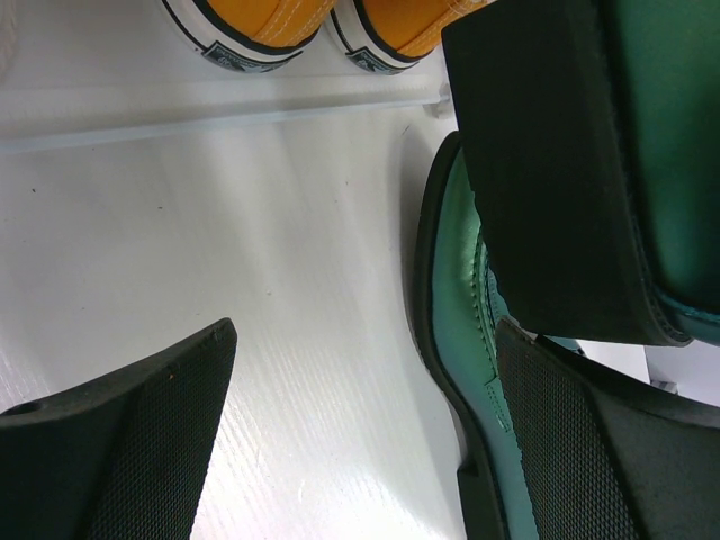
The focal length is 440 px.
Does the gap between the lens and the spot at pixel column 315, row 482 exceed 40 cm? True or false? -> false
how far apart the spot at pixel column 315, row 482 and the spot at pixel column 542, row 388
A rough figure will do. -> 16 cm or so.
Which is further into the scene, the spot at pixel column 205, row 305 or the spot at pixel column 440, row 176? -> The spot at pixel column 440, row 176, by depth.
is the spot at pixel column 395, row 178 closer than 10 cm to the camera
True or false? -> false
